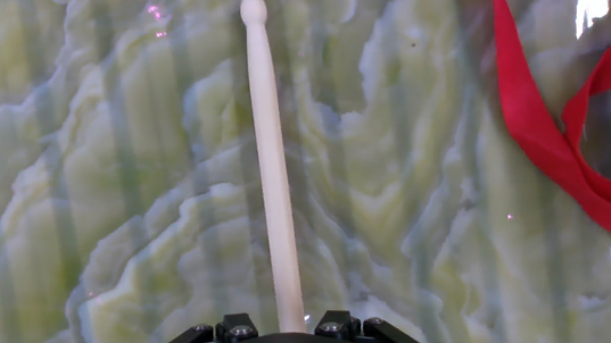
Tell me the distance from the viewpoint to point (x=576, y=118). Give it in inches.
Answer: roughly 11.4 inches
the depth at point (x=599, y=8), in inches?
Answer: roughly 12.1 inches
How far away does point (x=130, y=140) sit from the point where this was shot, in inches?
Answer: roughly 11.5 inches
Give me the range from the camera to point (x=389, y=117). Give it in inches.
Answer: roughly 11.9 inches
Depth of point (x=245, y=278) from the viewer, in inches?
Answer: roughly 11.8 inches
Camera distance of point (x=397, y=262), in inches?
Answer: roughly 12.0 inches
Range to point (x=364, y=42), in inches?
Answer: roughly 11.8 inches
